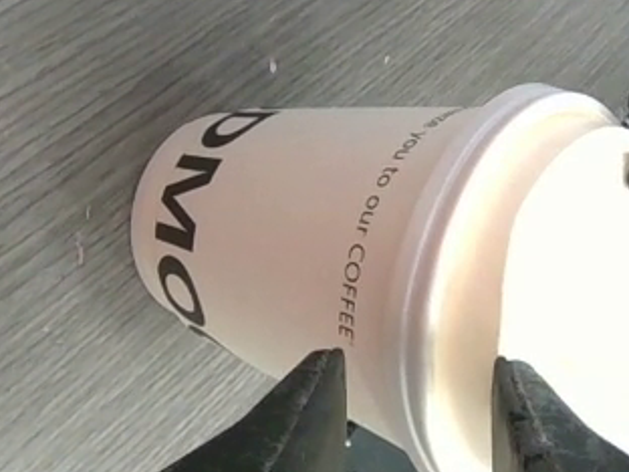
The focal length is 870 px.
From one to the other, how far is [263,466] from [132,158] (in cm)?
15.4

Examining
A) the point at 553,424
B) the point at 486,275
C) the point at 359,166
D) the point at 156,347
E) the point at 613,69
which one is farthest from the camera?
the point at 613,69

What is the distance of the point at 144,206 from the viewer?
0.741 ft

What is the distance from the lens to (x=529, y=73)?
354 mm

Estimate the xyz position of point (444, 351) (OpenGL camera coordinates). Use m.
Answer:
(0.023, -0.020, -0.150)

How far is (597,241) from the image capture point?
0.553 ft

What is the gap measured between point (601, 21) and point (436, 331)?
0.28 meters

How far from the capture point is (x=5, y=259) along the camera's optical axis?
0.21 m

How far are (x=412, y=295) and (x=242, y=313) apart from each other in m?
0.05

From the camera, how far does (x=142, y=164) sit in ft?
0.77

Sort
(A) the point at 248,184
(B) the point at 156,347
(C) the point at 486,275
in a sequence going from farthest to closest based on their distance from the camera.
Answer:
1. (B) the point at 156,347
2. (A) the point at 248,184
3. (C) the point at 486,275

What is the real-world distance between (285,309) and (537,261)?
52mm

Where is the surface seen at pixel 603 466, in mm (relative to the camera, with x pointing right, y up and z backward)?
(31, -24, -88)

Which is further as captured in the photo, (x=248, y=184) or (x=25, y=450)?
(x=25, y=450)

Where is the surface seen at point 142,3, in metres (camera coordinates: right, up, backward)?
(-0.042, 0.058, -0.227)

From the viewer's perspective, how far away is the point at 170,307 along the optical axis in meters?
0.23

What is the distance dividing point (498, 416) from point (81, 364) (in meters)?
0.15

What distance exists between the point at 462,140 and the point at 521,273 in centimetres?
2.6

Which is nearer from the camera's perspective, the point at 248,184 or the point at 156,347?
the point at 248,184

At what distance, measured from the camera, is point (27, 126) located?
0.21 metres

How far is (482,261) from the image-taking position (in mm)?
150

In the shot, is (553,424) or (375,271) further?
(375,271)

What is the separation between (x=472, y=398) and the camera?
0.498 ft
